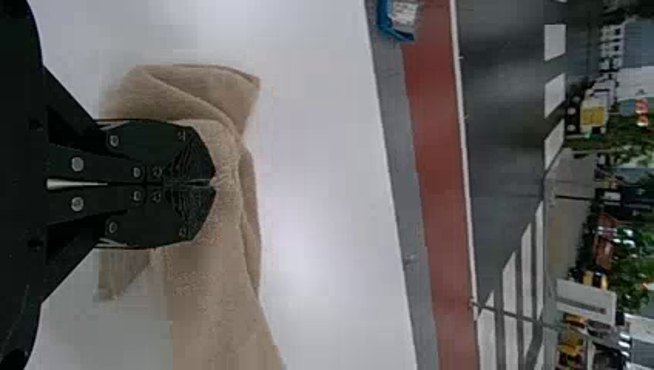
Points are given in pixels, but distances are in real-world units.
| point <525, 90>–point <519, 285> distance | 2.7 metres |
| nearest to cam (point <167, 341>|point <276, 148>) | point <167, 341> |
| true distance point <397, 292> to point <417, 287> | 2.0 metres |
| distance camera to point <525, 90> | 4.5 metres |
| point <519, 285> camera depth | 4.7 metres |
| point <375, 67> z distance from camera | 1.9 metres |
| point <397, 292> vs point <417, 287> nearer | point <397, 292> |
